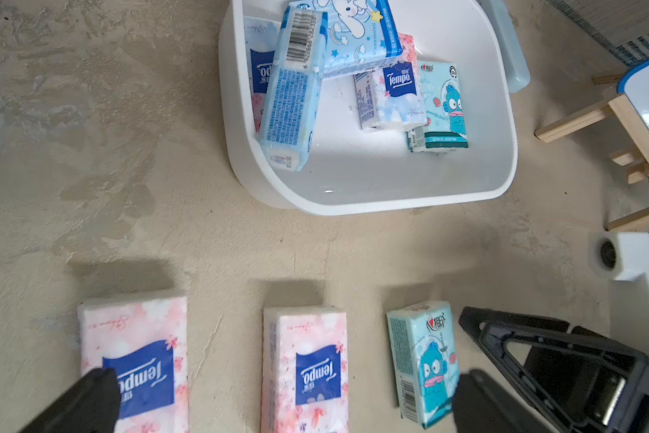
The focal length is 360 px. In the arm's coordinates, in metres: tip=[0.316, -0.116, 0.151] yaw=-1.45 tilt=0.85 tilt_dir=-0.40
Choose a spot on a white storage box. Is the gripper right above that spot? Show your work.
White storage box: at (361, 174)
Spot straight below the gripper: (189, 332)
Error right in the picture ~ 0.135 m
Error up in the picture ~ 0.101 m
Picture right, in the arm's axes = (cos(yaw), sin(yaw)) = (cos(-1.45), sin(-1.45)) = (0.121, -0.993)
Picture up, in the arm's axes = (-sin(yaw), cos(yaw)) = (0.993, 0.121)
Move = error right * picture right + error up * picture up = 0.135 * (0.121, -0.993) + 0.101 * (0.993, 0.121) = (0.117, -0.122) m
New position = tip + move = (0.316, -0.116) + (0.117, -0.122) = (0.433, -0.238) m
Distance to move = sqrt(0.117**2 + (-0.122)**2) = 0.169 m
Lined up (within 0.02 m)? 0.169 >= 0.02, so no
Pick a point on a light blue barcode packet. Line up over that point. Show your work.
Light blue barcode packet: at (297, 68)
Spot straight below the gripper: (189, 332)
Error right in the picture ~ 0.033 m
Error up in the picture ~ 0.123 m
Picture right, in the arm's axes = (cos(yaw), sin(yaw)) = (cos(-1.45), sin(-1.45)) = (0.121, -0.993)
Picture up, in the arm's axes = (-sin(yaw), cos(yaw)) = (0.993, 0.121)
Move = error right * picture right + error up * picture up = 0.033 * (0.121, -0.993) + 0.123 * (0.993, 0.121) = (0.126, -0.018) m
New position = tip + move = (0.316, -0.116) + (0.126, -0.018) = (0.442, -0.134) m
Distance to move = sqrt(0.126**2 + (-0.018)**2) = 0.127 m
Already lined up (within 0.02 m)? 0.127 >= 0.02, so no
